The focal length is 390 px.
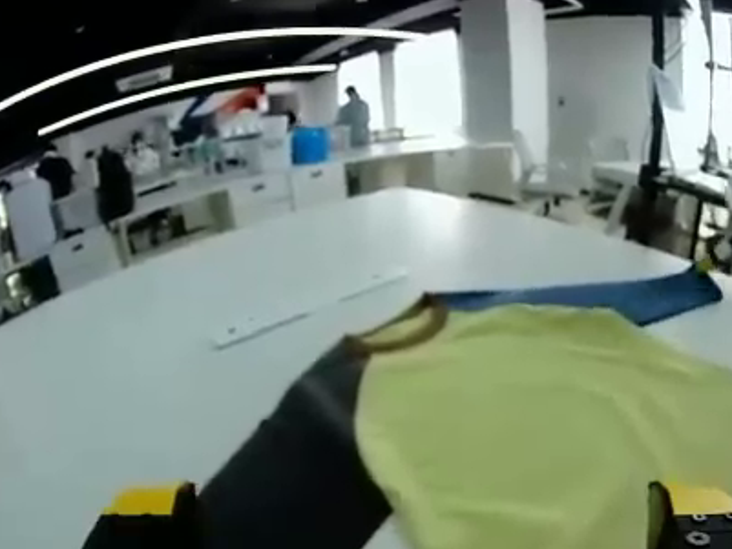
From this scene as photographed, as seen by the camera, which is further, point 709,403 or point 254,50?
point 254,50

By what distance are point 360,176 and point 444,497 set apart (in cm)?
288.8

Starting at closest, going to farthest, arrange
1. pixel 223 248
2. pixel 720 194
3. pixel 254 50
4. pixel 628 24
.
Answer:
pixel 720 194
pixel 223 248
pixel 628 24
pixel 254 50

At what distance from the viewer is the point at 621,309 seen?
0.411 m

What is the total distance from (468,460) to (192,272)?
65.5 cm

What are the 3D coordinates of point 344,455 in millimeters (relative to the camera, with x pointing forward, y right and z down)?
(274, -20, 137)

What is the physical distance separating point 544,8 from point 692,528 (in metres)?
5.239

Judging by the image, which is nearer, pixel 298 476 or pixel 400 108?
pixel 298 476

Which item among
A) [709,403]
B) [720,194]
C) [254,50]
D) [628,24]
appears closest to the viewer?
[709,403]

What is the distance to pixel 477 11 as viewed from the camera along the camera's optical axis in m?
3.498

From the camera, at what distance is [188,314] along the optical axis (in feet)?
1.809

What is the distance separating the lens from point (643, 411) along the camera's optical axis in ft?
0.842

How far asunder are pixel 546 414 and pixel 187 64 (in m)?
6.675

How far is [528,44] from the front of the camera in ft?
11.352

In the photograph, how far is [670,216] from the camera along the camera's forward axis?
75.56 inches

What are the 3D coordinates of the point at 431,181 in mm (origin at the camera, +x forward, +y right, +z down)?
(3048, 513, -761)

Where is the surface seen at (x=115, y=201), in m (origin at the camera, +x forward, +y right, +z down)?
(1.834, -1.420, -0.452)

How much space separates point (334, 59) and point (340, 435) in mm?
7295

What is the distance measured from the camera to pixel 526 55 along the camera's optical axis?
3494 millimetres

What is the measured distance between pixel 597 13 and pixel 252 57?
201.18 inches

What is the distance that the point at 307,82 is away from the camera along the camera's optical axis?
604.1 centimetres

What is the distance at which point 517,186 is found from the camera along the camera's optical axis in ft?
10.670

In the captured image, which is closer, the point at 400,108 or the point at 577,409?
the point at 577,409
